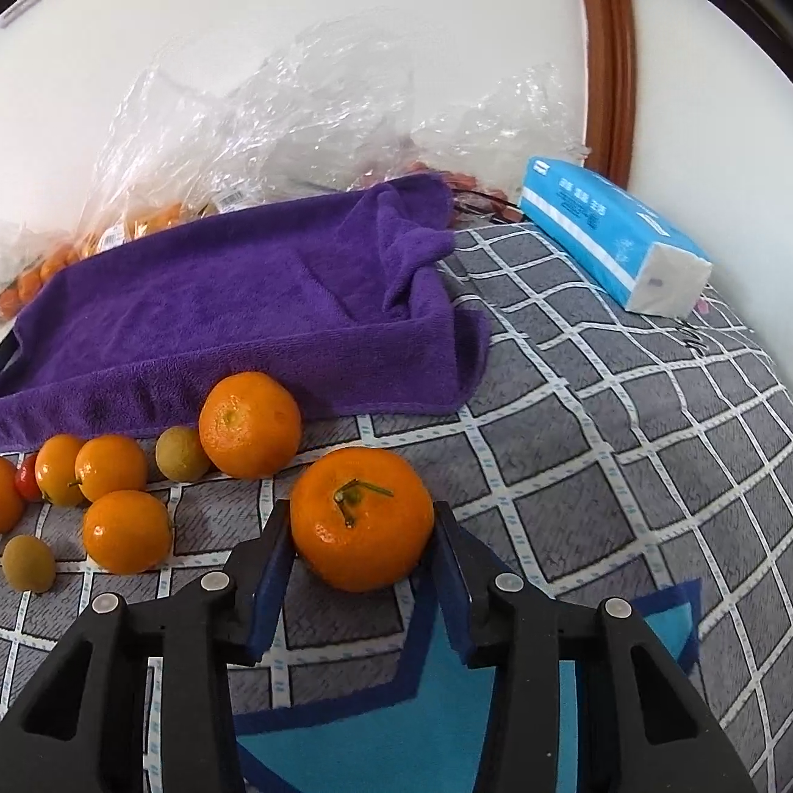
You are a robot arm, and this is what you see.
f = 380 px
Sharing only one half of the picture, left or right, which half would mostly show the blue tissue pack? right
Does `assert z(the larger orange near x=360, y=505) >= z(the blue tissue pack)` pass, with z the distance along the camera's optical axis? no
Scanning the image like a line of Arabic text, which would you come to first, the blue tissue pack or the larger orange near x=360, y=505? the blue tissue pack
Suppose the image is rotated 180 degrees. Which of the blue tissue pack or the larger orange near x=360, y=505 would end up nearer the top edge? the larger orange
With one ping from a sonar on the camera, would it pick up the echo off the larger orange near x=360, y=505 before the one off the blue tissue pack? yes
